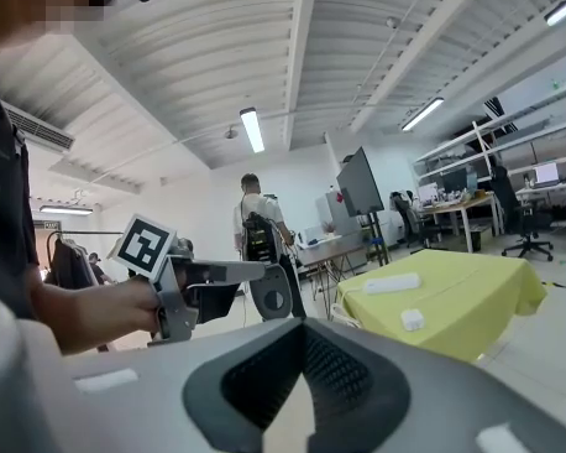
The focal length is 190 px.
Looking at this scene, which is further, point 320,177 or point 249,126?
point 320,177

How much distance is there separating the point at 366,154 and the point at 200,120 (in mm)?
3327

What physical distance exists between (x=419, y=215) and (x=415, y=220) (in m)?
0.617

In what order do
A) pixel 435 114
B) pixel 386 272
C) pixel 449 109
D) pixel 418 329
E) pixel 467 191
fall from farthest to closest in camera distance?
pixel 435 114 > pixel 449 109 > pixel 467 191 > pixel 386 272 > pixel 418 329

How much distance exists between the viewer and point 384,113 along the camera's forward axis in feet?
10.569

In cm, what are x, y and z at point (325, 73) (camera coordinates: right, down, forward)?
(50.2, -199.8, 198.8)

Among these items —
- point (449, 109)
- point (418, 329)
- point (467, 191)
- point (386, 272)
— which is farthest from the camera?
point (449, 109)

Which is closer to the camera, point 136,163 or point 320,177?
point 136,163

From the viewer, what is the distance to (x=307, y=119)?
309.0 cm

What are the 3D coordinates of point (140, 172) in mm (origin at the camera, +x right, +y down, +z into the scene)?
(-2778, -1022, 3146)

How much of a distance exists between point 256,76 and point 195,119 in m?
1.048

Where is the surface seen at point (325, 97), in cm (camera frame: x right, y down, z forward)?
(61.9, -202.6, 251.9)

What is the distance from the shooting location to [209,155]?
3498mm

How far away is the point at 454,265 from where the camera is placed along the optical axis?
23.28 inches

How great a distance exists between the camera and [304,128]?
3.381 meters

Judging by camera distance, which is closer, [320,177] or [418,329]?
[418,329]

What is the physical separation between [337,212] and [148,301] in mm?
3233

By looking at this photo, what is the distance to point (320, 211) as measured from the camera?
3.622m

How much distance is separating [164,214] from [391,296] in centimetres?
434.0

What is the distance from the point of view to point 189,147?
284.1 centimetres

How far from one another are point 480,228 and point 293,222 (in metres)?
3.357

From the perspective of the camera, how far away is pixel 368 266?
3146 mm

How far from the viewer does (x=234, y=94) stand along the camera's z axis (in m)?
2.071
